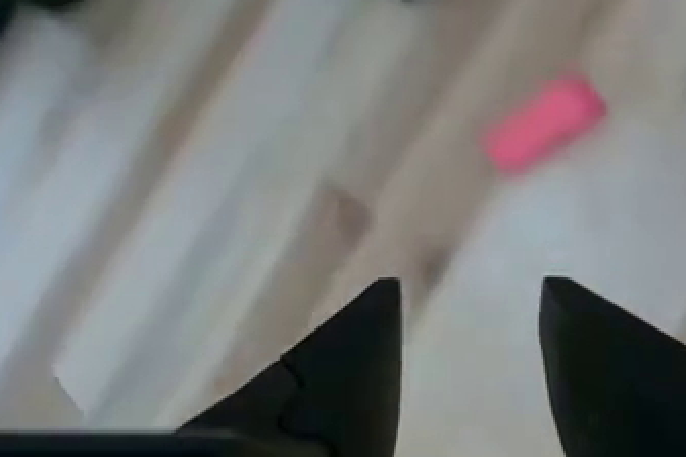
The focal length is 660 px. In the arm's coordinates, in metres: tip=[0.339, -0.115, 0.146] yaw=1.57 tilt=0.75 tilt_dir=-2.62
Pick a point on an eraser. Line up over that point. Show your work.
Eraser: pixel (548, 121)
Spot straight below the gripper: (619, 354)
Error right in the image ≈ -0.020 m
Error up in the image ≈ 0.093 m
Image right, in the arm's axes = (cos(yaw), sin(yaw)) = (cos(1.57), sin(1.57)) = (0.001, 1.000)
Image up, in the arm's axes = (-sin(yaw), cos(yaw)) = (-1.000, 0.001)
Move = error right × image right + error up × image up = -0.020 × (0.001, 1.000) + 0.093 × (-1.000, 0.001) = (-0.093, -0.020) m
New position = tip + move = (0.339, -0.115) + (-0.093, -0.020) = (0.246, -0.135) m
Length of the move = √((-0.093)² + (-0.020)²) = 0.095 m
Lined up to begin with (within 0.02 m)? 0.095 ≥ 0.02, so no
